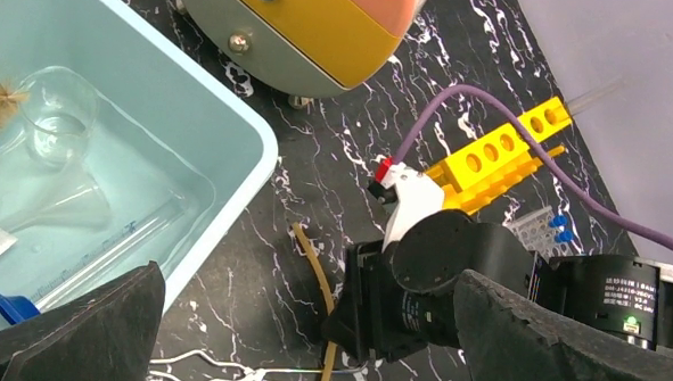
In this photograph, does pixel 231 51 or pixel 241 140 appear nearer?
pixel 241 140

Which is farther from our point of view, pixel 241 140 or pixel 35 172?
pixel 35 172

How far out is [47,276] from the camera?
378 millimetres

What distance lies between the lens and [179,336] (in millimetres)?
418

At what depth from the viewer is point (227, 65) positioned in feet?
1.759

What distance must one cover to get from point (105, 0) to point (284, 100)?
244mm

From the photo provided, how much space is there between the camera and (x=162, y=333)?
41.2 centimetres

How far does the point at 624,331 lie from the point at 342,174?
1.119 feet

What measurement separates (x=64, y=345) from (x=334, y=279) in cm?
42.9

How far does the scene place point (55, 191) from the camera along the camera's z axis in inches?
15.97

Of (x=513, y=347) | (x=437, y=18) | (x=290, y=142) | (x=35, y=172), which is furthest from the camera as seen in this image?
(x=437, y=18)

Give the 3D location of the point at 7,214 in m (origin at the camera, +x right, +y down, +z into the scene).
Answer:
(-0.267, 0.019, 0.382)

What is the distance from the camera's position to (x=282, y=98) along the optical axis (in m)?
0.555

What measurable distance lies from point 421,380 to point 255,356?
0.611 feet

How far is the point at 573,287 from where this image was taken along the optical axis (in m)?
0.300

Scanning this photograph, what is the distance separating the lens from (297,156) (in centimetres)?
53.8

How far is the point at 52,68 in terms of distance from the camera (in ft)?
1.305

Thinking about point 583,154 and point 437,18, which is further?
point 583,154

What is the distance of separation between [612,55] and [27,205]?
0.799 metres

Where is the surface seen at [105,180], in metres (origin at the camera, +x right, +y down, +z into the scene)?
(-0.206, -0.009, 0.429)

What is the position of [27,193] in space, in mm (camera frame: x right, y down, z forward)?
(-257, 3, 395)

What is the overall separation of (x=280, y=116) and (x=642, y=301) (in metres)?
0.385

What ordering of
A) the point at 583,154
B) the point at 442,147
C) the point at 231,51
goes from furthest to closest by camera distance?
1. the point at 583,154
2. the point at 442,147
3. the point at 231,51
